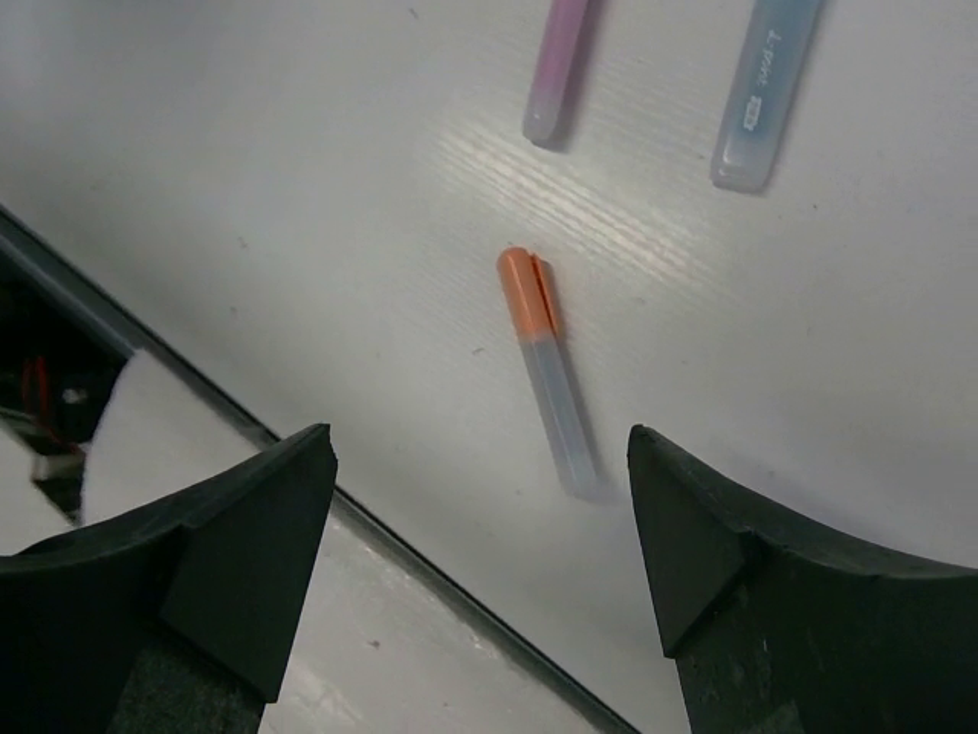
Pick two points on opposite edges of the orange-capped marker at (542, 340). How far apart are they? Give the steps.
Actual size ≈ 12.3 cm
Opposite edges: (515, 246), (588, 500)
Size in pixels = sqrt((588 - 515)^2 + (500 - 246)^2) = 264 px
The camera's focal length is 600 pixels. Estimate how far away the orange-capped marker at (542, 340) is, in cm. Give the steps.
Distance = focal length * actual size / size in pixels = 600 * 12.3 / 264 = 28.0 cm
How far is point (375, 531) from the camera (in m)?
0.33
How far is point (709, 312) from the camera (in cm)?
26.0
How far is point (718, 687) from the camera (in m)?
0.09
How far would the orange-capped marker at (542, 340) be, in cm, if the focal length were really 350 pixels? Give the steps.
Distance = focal length * actual size / size in pixels = 350 * 12.3 / 264 = 16.3 cm
